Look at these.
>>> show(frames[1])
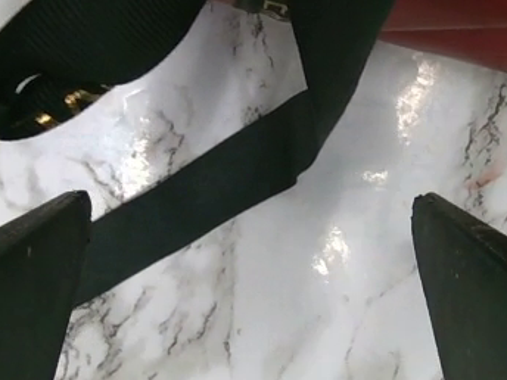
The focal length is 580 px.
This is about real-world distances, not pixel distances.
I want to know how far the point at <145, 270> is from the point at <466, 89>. 0.128 m
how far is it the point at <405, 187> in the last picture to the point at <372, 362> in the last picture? 0.072 m
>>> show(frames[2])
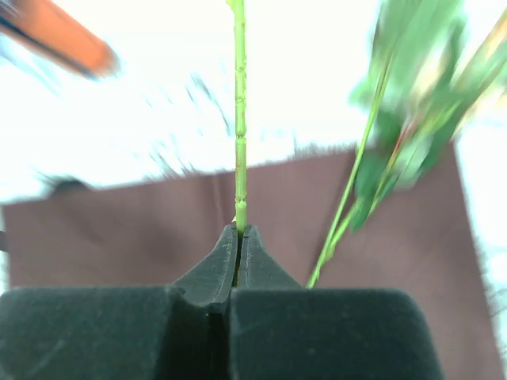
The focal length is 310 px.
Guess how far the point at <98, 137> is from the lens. 0.428 m
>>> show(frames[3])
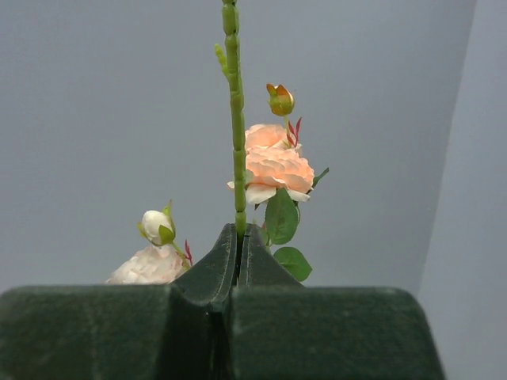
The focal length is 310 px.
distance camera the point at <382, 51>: 0.498 m
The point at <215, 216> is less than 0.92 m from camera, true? yes
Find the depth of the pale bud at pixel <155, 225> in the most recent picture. 0.254 m
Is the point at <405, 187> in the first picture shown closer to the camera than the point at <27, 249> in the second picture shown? yes
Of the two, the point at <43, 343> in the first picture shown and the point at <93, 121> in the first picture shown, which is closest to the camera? the point at <43, 343> in the first picture shown
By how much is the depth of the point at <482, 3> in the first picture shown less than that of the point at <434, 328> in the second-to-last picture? 0.207 m
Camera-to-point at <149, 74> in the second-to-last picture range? 0.422 m
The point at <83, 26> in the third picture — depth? 0.436 m
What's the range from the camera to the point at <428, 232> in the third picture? 0.625 m
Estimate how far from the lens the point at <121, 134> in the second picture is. 0.421 m
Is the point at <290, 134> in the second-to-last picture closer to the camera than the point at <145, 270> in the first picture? no
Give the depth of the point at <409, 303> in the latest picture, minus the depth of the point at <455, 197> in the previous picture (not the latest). -0.301 m
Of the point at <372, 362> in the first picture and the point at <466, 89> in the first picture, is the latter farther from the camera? no
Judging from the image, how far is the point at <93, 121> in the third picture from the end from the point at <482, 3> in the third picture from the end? 0.128 m
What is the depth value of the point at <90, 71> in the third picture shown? 0.456 m
